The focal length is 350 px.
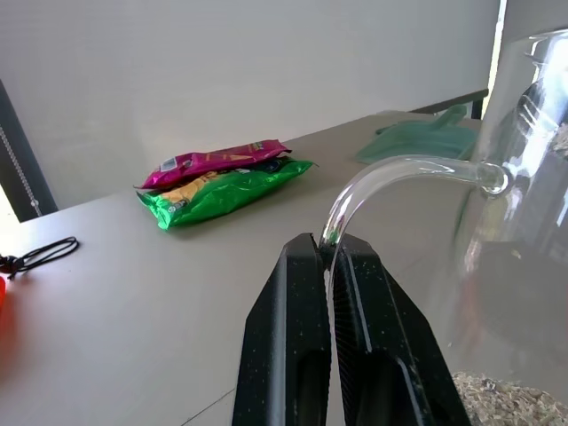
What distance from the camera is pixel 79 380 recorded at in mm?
207

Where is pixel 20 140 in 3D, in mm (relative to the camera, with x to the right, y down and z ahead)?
(-414, -115, 546)

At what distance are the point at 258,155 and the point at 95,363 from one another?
1.146ft

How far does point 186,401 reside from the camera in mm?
188

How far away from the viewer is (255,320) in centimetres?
6.6

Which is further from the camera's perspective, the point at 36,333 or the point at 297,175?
the point at 297,175

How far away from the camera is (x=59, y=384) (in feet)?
0.675

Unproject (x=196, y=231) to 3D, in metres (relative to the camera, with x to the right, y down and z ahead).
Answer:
(-0.092, 0.019, 0.369)

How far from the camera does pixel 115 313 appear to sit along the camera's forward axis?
26.0cm

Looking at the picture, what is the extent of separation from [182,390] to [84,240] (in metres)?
0.253

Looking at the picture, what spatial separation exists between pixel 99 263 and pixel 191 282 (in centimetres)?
11.1

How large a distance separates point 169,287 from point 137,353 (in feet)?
0.222

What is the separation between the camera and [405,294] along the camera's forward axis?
0.227 ft

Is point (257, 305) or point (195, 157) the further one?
point (195, 157)

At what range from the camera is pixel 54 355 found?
8.96 inches

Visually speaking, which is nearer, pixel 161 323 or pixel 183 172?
pixel 161 323

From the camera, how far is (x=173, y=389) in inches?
7.71

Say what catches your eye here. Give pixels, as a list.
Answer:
- teal dustpan (417, 137)
